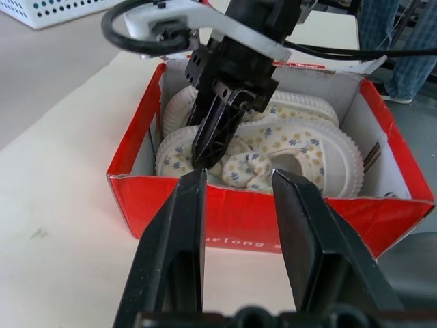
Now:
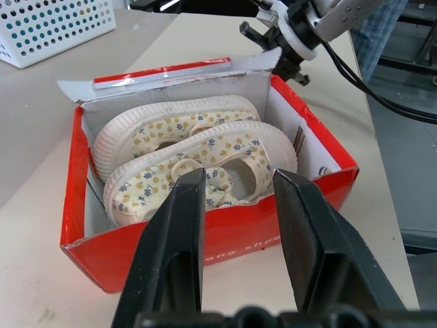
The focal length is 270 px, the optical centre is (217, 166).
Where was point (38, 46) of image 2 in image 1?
[54, 10]
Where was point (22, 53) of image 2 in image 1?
[38, 15]
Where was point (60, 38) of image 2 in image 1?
[75, 5]
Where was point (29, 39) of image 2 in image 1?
[46, 1]
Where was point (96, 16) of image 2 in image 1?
out of view
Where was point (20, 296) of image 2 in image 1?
[17, 215]
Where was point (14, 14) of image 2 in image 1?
out of view
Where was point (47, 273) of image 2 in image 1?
[43, 199]
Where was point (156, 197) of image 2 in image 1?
hidden
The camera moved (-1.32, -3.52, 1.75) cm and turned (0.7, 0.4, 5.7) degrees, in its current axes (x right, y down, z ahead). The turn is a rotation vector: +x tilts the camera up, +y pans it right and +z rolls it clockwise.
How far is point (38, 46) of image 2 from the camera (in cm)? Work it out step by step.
In image 1: (54, 10)
Lens distortion: too large to triangulate
Depth by eye ~ 43.8 cm
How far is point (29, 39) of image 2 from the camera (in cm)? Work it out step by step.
In image 1: (46, 1)
Lens distortion: too large to triangulate
Depth by eye ~ 41.9 cm
